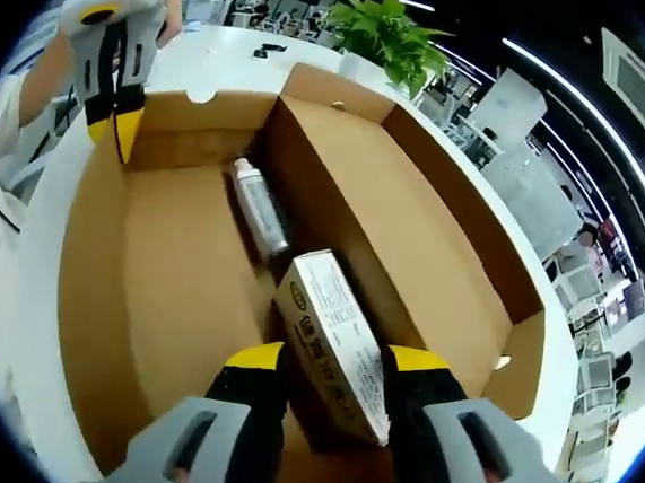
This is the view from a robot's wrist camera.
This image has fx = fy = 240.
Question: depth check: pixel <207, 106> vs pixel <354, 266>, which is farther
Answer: Pixel <207, 106>.

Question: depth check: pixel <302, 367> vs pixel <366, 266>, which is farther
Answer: Pixel <302, 367>.

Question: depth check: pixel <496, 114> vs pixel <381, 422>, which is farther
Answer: Pixel <496, 114>.

